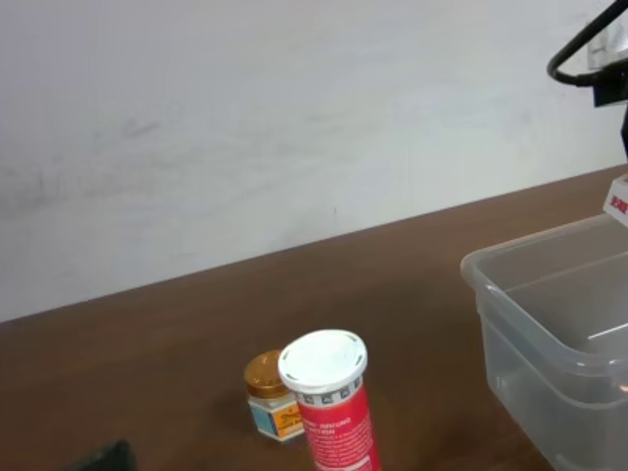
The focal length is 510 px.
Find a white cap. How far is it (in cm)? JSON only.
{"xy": [324, 358], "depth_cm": 18.4}
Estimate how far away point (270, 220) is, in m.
0.614
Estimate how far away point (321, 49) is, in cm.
55.2
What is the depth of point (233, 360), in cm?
44.2
